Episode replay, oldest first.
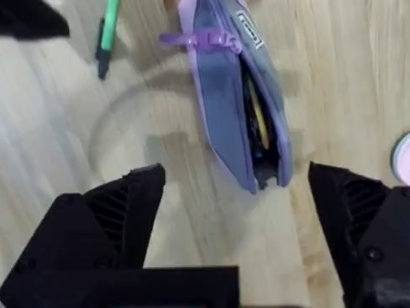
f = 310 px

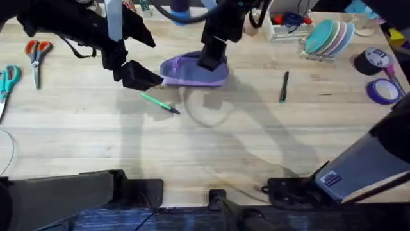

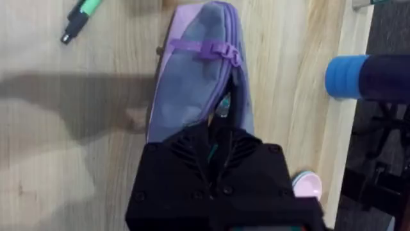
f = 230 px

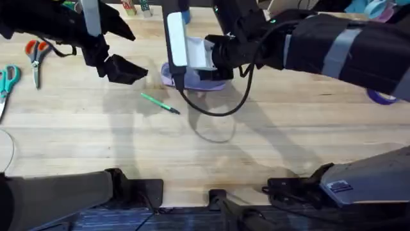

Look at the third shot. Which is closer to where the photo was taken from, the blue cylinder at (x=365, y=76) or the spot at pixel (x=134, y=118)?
the spot at pixel (x=134, y=118)
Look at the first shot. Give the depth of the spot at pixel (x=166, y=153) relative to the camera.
38.6 cm
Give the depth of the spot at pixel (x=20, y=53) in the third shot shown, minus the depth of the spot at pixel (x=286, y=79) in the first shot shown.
-16.6 cm
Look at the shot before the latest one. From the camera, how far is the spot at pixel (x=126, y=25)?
24.1 cm
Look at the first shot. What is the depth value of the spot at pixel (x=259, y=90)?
28.5 cm
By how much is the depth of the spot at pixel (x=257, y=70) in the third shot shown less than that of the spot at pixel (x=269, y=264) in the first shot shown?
10.3 cm
